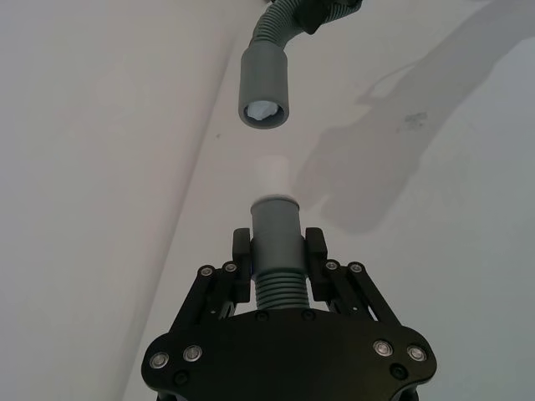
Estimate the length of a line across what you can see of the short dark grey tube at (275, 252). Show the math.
True size ≈ 2.5 cm
Opposite edges: (251, 254), (304, 250)
Size in the image = √((304 − 251)² + (254 − 250)²) = 53 px
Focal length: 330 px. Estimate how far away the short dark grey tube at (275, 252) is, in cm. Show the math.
Distance = focal length × true size / size in the image = 330 × 2.5 / 53 = 15.6 cm
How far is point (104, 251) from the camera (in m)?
0.387
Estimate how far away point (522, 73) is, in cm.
29.4
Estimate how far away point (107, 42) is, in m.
0.451
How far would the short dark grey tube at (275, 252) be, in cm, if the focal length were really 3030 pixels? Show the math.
Distance = focal length × true size / size in the image = 3030 × 2.5 / 53 = 142.9 cm
